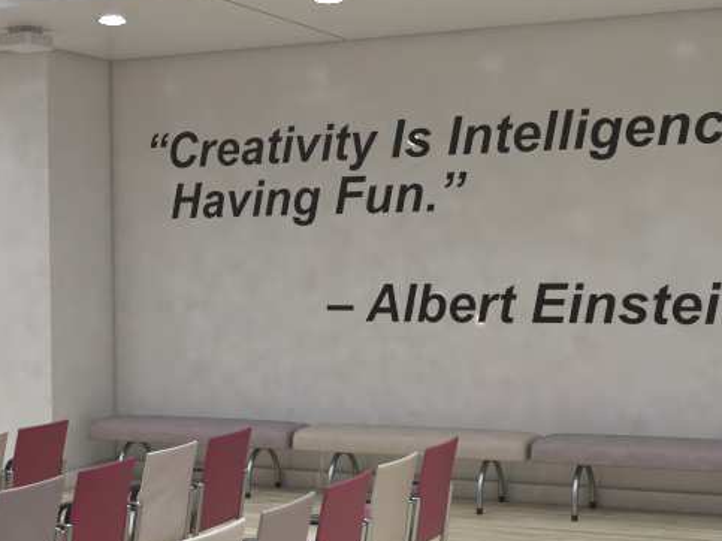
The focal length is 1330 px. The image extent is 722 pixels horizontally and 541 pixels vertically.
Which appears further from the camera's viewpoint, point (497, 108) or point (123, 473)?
point (497, 108)

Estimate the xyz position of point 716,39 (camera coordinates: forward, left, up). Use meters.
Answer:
(9.14, -2.47, 1.60)

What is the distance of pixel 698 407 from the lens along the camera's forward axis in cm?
925

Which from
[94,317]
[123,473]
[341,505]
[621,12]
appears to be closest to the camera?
[341,505]

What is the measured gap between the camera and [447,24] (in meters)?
9.63

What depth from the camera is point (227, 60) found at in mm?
10765

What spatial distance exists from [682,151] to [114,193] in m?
4.78

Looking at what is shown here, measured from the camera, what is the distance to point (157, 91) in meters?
11.1

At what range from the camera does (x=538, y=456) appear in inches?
360

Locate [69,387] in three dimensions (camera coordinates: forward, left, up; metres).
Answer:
(10.72, 2.34, -0.94)

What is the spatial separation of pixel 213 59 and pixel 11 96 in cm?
164

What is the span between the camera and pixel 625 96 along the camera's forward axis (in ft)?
30.9

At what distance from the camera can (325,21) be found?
943 cm

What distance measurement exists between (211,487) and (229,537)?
238 centimetres

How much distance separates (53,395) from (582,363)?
415cm

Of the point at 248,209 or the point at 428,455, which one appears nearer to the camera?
the point at 428,455

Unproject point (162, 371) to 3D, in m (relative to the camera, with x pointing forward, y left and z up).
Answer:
(11.09, 1.66, -0.84)

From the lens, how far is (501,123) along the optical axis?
9806mm

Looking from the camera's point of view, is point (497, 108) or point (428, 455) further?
point (497, 108)

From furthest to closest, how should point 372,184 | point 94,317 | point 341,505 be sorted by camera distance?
1. point 94,317
2. point 372,184
3. point 341,505

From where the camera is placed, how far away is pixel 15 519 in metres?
5.63

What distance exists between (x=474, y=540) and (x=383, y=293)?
7.83 ft

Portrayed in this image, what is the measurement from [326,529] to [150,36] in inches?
214
